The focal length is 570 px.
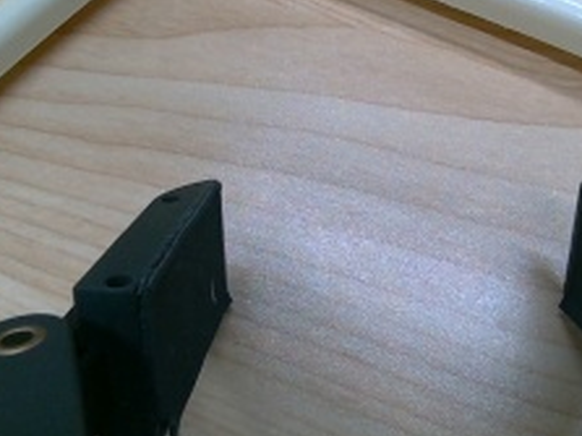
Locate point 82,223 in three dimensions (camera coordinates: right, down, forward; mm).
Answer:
(-42, 1, 119)

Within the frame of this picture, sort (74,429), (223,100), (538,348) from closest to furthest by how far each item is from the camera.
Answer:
(74,429) → (538,348) → (223,100)

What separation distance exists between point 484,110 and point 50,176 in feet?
0.31

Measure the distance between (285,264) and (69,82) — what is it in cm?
7.0

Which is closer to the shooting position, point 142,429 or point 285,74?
point 142,429

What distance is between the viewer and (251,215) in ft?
0.38

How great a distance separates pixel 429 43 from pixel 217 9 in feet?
0.18

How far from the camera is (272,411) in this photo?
99 mm

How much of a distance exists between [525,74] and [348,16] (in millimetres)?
46

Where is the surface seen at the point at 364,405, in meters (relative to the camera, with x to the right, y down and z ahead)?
(0.013, 0.032, 0.098)

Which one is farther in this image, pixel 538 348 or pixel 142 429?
pixel 538 348

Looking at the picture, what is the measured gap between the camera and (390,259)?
11.0 centimetres

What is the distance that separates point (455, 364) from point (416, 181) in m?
0.04

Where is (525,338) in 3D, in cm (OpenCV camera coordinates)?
(4.3, 2.2, 10.0)

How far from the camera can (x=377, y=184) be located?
117mm

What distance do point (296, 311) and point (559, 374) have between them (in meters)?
0.05

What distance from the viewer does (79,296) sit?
0.07 m

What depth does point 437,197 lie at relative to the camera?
0.12 meters

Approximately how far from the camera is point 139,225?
0.08 m

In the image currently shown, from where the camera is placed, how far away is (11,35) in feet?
0.45

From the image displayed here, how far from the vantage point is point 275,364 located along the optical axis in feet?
0.34

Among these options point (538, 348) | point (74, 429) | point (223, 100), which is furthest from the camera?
point (223, 100)

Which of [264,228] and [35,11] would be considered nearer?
[264,228]
